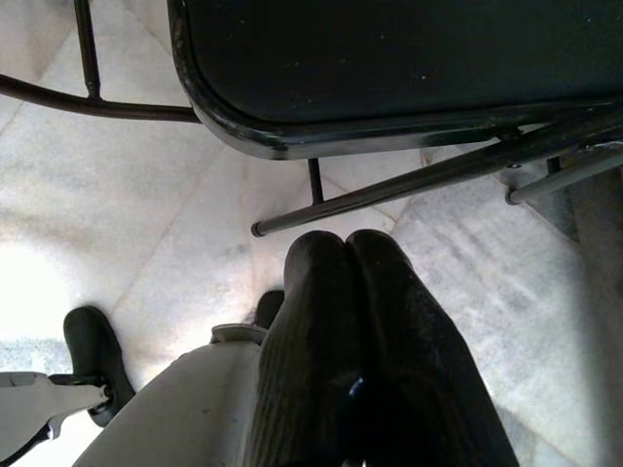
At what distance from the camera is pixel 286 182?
2.137 feet

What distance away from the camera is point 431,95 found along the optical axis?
193mm

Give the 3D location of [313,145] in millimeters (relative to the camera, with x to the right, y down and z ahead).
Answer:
(1, -40, 191)

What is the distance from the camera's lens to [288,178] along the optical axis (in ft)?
2.139

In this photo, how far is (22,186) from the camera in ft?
2.100

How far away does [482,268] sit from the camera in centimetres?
66.3

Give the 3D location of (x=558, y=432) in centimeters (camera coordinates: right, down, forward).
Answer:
(41.3, 34.0, 65.7)

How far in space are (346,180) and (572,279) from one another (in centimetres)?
42.3

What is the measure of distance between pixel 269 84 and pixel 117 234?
0.549 meters

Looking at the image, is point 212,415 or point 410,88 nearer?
point 212,415

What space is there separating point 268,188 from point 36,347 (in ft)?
1.477

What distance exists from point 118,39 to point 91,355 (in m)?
0.496

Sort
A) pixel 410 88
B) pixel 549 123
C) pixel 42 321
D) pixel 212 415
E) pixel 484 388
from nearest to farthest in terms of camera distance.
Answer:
pixel 484 388 < pixel 212 415 < pixel 410 88 < pixel 549 123 < pixel 42 321

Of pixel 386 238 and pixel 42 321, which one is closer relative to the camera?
pixel 386 238

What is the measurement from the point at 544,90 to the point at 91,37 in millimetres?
559

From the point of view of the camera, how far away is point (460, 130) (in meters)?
0.203

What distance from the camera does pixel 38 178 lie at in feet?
2.104

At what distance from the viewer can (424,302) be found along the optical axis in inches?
2.67

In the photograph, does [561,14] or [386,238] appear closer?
[386,238]

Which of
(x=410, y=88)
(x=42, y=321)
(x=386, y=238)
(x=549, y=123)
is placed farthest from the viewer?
(x=42, y=321)

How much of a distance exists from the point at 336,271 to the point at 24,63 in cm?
75.6

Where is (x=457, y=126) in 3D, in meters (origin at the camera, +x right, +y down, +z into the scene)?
(0.074, -0.052, 0.200)

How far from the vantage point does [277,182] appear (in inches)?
25.63
